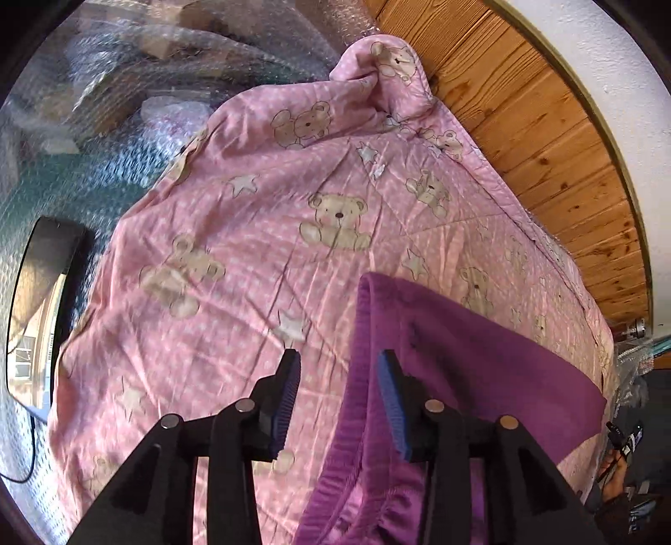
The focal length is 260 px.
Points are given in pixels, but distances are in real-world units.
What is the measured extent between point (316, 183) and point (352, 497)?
25.6 cm

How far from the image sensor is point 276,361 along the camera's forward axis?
0.555ft

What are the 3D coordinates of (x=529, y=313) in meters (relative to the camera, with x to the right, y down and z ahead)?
(0.274, 0.037, 0.291)

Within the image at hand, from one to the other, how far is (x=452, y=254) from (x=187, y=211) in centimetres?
25.0

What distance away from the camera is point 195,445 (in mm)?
60

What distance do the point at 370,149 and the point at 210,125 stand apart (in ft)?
0.52

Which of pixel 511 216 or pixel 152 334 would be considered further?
pixel 511 216

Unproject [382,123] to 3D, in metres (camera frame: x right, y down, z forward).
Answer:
(0.052, -0.194, 0.255)

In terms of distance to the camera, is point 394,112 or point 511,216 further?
point 511,216

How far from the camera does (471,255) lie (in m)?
0.26

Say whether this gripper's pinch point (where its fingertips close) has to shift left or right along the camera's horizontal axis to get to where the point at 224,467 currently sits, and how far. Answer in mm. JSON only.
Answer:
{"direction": "left", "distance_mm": 28}

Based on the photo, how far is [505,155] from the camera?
279 mm

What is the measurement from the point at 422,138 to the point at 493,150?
4.42 inches

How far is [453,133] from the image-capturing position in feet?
0.86

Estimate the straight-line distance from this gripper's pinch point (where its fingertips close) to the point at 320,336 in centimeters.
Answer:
5.6

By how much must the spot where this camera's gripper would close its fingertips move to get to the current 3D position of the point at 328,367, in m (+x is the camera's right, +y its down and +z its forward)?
(-0.007, 0.024, 0.051)

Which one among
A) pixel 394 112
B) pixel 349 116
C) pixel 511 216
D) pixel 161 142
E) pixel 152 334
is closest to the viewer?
pixel 152 334

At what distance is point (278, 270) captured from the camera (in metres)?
0.18

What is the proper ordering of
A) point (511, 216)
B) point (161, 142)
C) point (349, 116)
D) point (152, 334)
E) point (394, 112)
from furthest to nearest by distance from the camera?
point (511, 216) → point (394, 112) → point (349, 116) → point (161, 142) → point (152, 334)

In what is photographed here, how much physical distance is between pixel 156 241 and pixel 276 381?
13.9 cm

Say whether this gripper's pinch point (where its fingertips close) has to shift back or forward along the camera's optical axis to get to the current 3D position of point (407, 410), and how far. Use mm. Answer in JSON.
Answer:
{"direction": "back", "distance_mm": 56}

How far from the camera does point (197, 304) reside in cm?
15.5

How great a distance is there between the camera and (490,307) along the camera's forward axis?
25.9cm

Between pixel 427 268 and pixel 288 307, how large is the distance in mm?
137

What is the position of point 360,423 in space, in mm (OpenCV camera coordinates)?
(16, 98, 167)

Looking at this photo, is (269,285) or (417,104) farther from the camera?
(417,104)

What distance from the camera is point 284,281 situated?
7.23 inches
